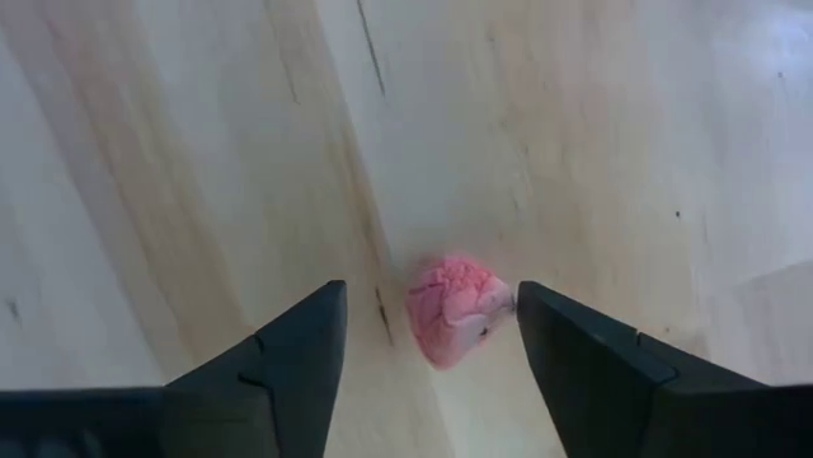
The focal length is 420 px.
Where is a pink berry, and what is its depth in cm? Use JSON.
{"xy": [454, 309], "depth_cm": 10.8}
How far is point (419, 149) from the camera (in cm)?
11.8
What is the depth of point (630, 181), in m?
0.126
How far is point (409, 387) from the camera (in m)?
0.124
